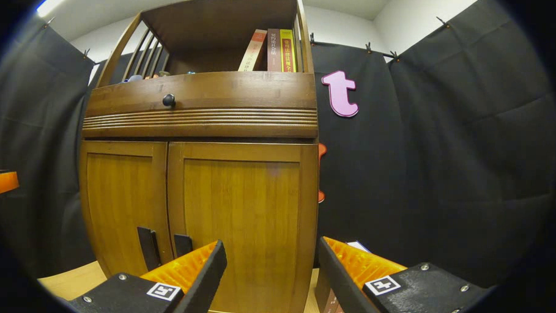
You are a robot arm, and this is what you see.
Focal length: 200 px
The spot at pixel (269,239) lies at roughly 341 millimetres from the camera.
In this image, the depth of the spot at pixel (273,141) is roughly 365 millimetres.
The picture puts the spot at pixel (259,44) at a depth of 571 millimetres.
